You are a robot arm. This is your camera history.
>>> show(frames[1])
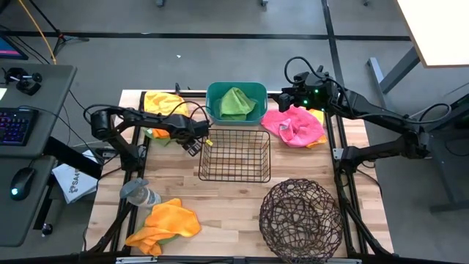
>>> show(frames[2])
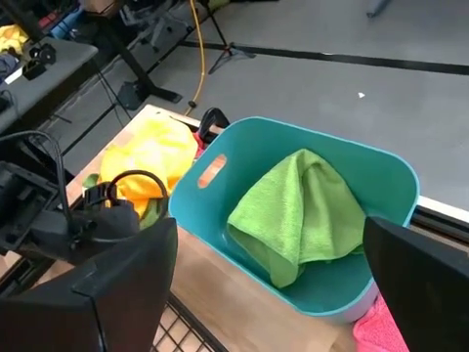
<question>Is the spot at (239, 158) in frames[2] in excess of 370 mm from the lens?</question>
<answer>Yes.</answer>
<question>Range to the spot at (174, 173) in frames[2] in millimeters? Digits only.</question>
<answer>595</answer>
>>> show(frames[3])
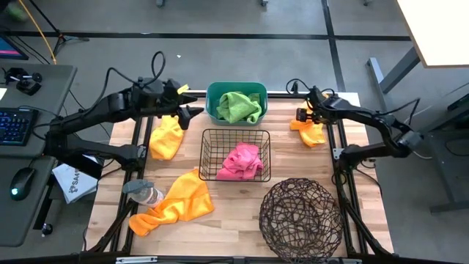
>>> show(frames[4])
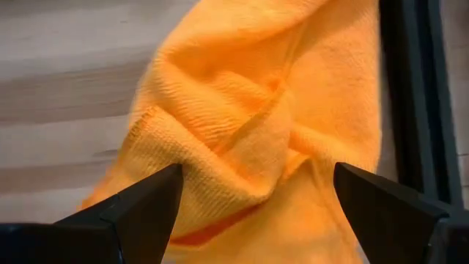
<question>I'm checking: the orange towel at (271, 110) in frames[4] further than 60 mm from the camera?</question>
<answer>Yes.</answer>
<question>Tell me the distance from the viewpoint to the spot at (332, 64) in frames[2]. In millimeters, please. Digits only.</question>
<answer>2069</answer>
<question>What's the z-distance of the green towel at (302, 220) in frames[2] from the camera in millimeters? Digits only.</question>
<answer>377</answer>
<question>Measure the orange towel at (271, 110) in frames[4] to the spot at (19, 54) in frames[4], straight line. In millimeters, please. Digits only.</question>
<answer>170</answer>
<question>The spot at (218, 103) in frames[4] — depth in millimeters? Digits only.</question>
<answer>121</answer>
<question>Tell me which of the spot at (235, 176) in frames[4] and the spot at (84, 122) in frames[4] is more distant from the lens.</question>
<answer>spot at (84, 122) in frames[4]</answer>
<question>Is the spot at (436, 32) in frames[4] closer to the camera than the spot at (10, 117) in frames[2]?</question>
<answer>Yes.</answer>
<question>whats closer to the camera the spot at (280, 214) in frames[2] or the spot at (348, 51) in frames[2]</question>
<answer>spot at (280, 214) in frames[2]</answer>
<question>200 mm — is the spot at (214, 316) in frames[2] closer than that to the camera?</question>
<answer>No.</answer>
